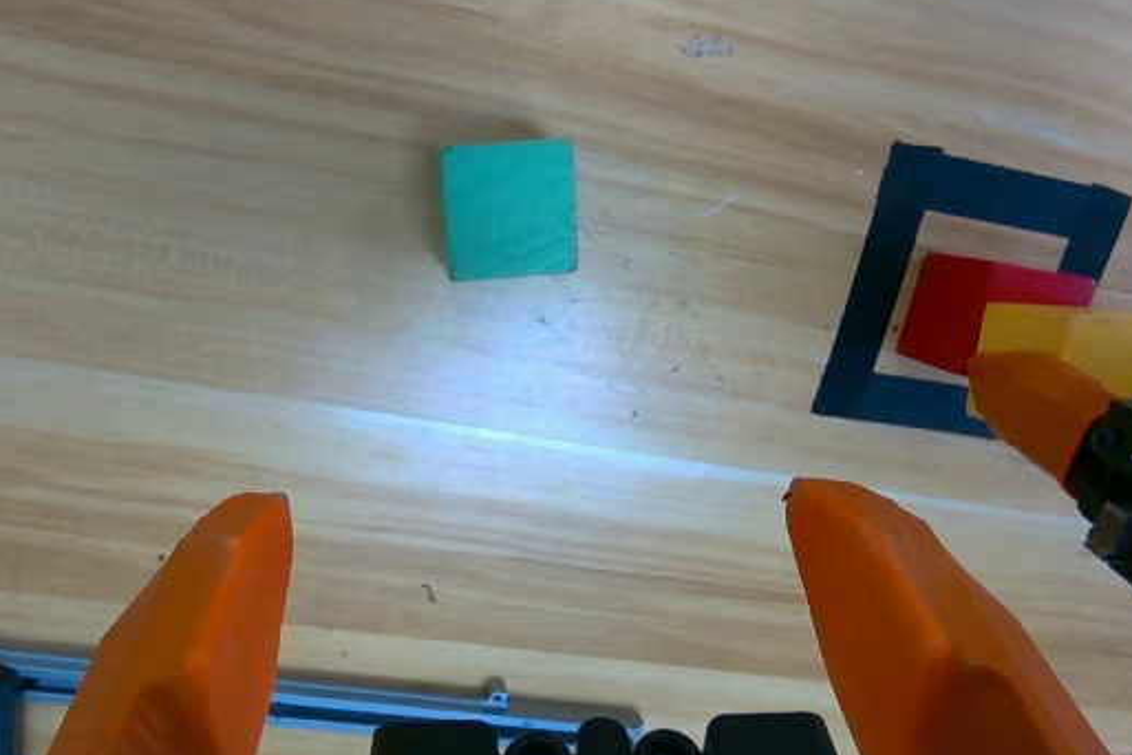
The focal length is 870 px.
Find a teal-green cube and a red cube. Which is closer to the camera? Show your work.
Teal-green cube: pixel (513, 208), depth: about 26.5 cm
Red cube: pixel (978, 301), depth: about 29.8 cm
Compare the depths: 26.5 < 29.8
Answer: teal-green cube
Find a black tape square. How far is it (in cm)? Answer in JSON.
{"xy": [879, 290], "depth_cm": 32.9}
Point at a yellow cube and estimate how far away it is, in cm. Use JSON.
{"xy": [1093, 345], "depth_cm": 26.1}
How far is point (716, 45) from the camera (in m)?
0.294
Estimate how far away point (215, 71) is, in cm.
27.9
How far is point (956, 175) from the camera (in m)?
0.318
